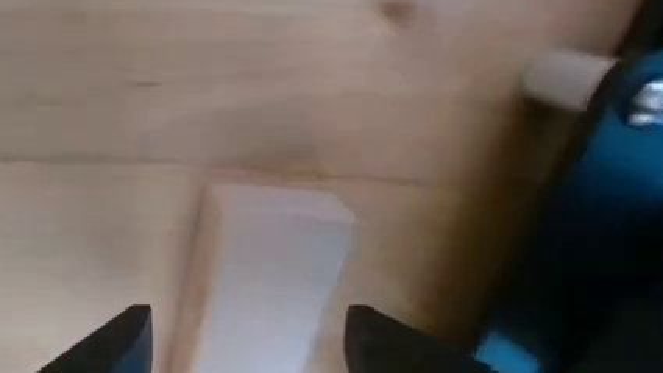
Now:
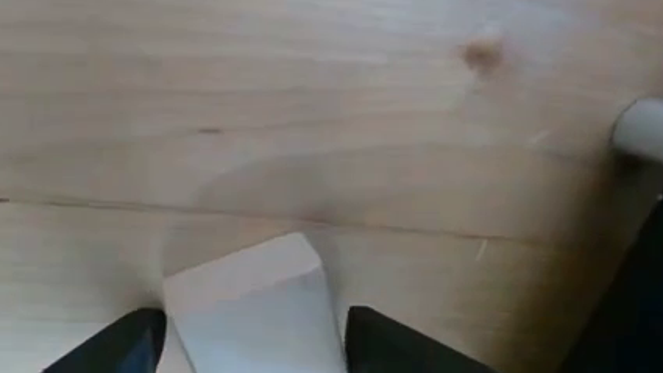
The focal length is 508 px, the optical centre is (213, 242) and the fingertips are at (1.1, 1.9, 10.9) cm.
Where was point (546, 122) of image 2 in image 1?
[460, 71]
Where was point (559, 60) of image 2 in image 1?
[469, 11]
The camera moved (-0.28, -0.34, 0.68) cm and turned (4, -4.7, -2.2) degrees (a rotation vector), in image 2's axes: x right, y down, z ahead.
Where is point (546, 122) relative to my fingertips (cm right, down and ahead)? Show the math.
Match in image 1: (460, 71)
Lens distortion: small
With the camera's turn undone = (460, 71) rotated by (-4, 4.7, 2.2) degrees = (514, 113)
Disparity in x = 514 − 546 = -32 px
Pixels from centre = 514 − 213 = 301 px
Depth = (focal length × move right − pixels from centre × move ahead) ÷ disparity = (508 × (-0.28) − 301 × 0.68) ÷ (-32) = (-142.24 − 204.68) ÷ (-32) = -346.92 ÷ (-32) = 10.8 cm
Right of the camera = (x − centre x) × depth ÷ focal length = (546 − 213) × 10.8 ÷ 508 = 7.1 cm
Down from the camera = (y − centre y) × depth ÷ focal length = (122 − 242) × 10.8 ÷ 508 = -2.6 cm
Offset = (right, down, depth) − fingertips = (7.1, -2.6, 10.8) − (1.1, 1.9, 10.9) = (6.0, -4.5, -0.1) cm
Would closing now pinch that exact spot? no
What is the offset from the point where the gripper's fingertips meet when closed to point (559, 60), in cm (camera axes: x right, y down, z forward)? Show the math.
Match in image 1: (469, 11)
Lens distortion: small
With the camera's turn undone = (469, 11) rotated by (-4, 4.7, 2.2) degrees = (524, 54)
Disparity in x = 524 − 559 = -35 px
Pixels from centre = 524 − 213 = 311 px
Depth = (focal length × move right − pixels from centre × move ahead) ÷ disparity = (508 × (-0.28) − 311 × 0.68) ÷ (-35) = (-142.24 − 211.48) ÷ (-35) = -353.72 ÷ (-35) = 10.1 cm
Right of the camera = (x − centre x) × depth ÷ focal length = (559 − 213) × 10.1 ÷ 508 = 6.9 cm
Down from the camera = (y − centre y) × depth ÷ focal length = (60 − 242) × 10.1 ÷ 508 = -3.6 cm
Offset = (right, down, depth) − fingertips = (6.9, -3.6, 10.1) − (1.1, 1.9, 10.9) = (5.8, -5.5, -0.8) cm
Would closing now pinch that exact spot? no
